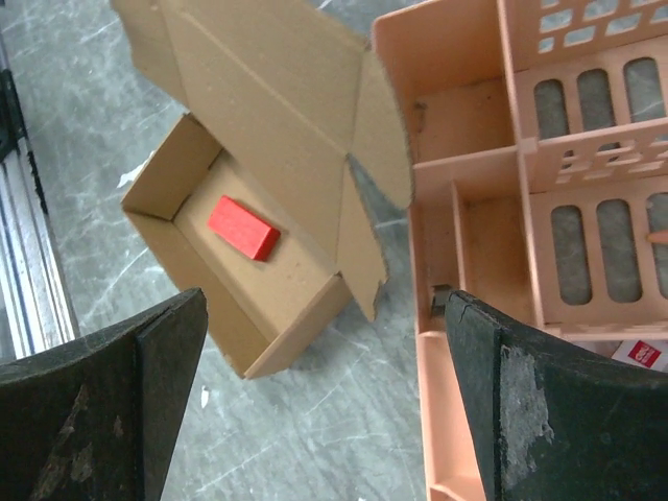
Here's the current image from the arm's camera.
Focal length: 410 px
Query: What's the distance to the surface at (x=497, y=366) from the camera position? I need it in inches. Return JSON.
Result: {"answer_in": 3.8}
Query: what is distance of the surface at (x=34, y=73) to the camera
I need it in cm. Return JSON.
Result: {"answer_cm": 49.3}
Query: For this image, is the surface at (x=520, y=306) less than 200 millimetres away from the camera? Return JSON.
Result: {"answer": false}
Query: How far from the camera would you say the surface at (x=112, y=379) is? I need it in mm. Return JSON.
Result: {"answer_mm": 84}
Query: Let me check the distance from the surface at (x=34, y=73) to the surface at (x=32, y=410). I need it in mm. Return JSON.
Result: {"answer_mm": 591}
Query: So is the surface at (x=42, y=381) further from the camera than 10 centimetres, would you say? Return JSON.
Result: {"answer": false}
